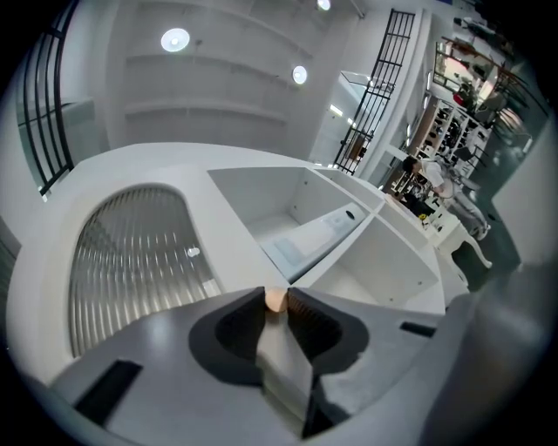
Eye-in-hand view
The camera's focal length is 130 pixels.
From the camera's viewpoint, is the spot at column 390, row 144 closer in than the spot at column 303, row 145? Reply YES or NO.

YES

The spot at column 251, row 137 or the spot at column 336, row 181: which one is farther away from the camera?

The spot at column 251, row 137 sits farther back.

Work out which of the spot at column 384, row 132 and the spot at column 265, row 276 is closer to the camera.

The nearer one is the spot at column 265, row 276.

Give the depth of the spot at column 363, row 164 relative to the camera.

Roughly 3.50m from the viewpoint.

